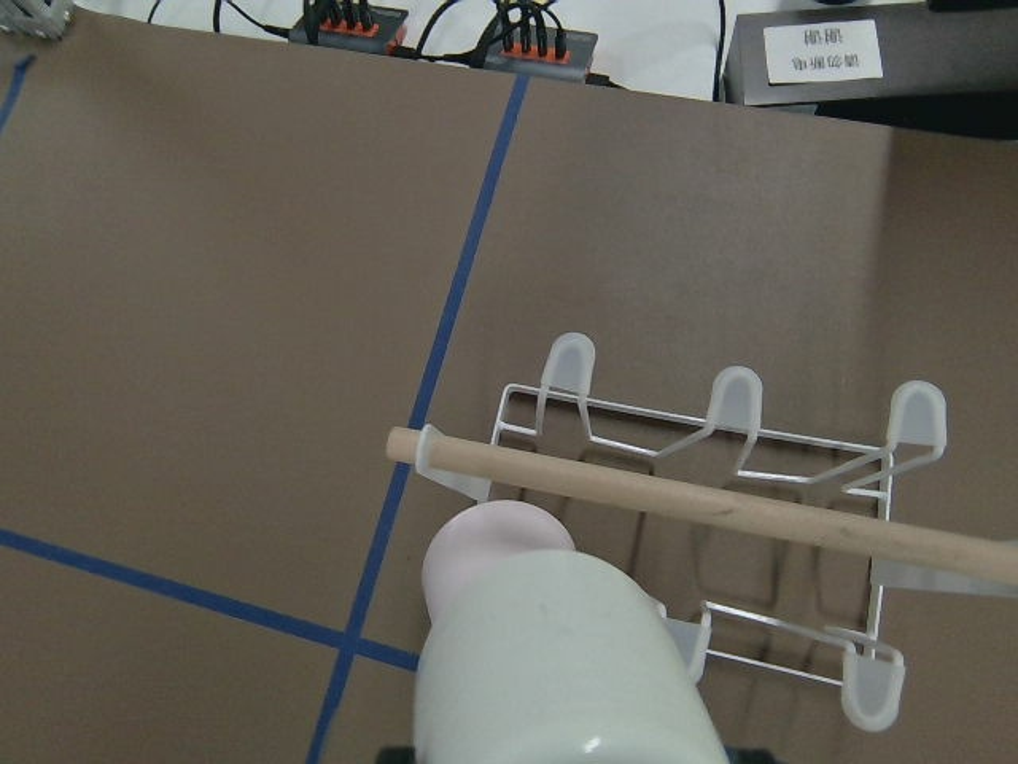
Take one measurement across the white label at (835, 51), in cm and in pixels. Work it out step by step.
True span ≈ 8.0 cm
Opposite edges: (766, 57), (879, 48)
Span in pixels = sqrt((879 - 766)^2 + (57 - 48)^2) = 113 px
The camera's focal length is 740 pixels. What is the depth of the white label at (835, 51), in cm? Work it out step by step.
Depth = focal length * true span / span in pixels = 740 * 8.0 / 113 = 52.4 cm
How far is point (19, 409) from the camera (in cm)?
51.0
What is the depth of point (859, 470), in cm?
42.9
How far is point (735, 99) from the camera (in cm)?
56.4
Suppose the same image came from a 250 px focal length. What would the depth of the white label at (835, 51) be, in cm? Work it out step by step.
Depth = focal length * true span / span in pixels = 250 * 8.0 / 113 = 17.7 cm
